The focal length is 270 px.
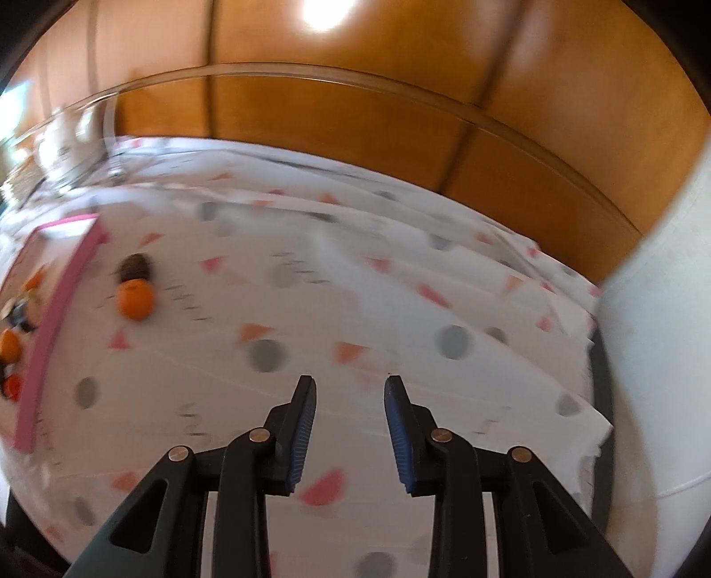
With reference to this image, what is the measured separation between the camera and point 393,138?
1.018 ft

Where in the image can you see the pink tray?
(53, 320)

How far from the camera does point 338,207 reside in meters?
0.283

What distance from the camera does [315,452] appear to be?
182 mm

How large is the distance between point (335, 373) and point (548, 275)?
310 mm

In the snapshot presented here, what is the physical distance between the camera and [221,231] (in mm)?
278

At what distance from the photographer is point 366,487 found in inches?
6.81

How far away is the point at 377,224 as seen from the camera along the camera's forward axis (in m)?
0.278

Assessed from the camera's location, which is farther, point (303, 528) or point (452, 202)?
point (452, 202)

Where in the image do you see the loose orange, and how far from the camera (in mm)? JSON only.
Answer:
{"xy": [136, 300], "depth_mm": 187}

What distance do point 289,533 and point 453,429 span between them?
155mm

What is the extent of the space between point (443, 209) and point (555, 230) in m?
0.196

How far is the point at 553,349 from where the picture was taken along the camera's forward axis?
27.1cm

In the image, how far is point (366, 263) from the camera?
0.264 metres

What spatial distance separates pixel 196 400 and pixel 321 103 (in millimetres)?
372

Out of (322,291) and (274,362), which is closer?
(274,362)

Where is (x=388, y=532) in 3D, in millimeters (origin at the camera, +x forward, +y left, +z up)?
(154, -29, -168)

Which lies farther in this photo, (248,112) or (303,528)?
(248,112)

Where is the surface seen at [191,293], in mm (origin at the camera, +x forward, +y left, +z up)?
(233, 152, 16)
